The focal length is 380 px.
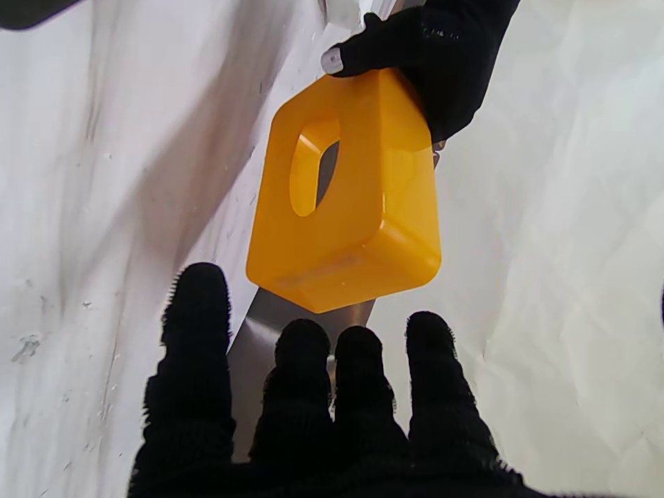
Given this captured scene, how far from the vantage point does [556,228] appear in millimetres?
616

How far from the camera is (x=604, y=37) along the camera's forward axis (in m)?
0.715

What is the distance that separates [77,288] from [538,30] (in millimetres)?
888

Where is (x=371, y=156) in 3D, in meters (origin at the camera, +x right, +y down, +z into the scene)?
(0.023, -0.053, 0.217)

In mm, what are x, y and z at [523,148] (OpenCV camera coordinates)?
(347, -182, 660)

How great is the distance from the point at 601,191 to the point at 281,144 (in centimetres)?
61.1

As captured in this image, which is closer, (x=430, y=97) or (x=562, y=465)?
(x=430, y=97)

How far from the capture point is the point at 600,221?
24.19 inches

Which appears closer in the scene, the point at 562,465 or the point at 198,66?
the point at 198,66

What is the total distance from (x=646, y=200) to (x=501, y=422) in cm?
46.4

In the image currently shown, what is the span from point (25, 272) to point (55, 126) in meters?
0.069

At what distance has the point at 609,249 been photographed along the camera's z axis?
1.974 feet

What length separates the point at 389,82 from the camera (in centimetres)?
24.7

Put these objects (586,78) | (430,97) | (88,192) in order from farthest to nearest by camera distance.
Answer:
1. (586,78)
2. (430,97)
3. (88,192)

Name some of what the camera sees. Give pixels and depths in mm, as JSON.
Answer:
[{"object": "orange tissue box", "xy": [347, 194], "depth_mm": 219}]

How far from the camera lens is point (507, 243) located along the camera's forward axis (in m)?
0.614

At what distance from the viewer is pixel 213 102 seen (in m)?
0.272

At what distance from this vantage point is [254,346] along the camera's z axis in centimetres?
59.7
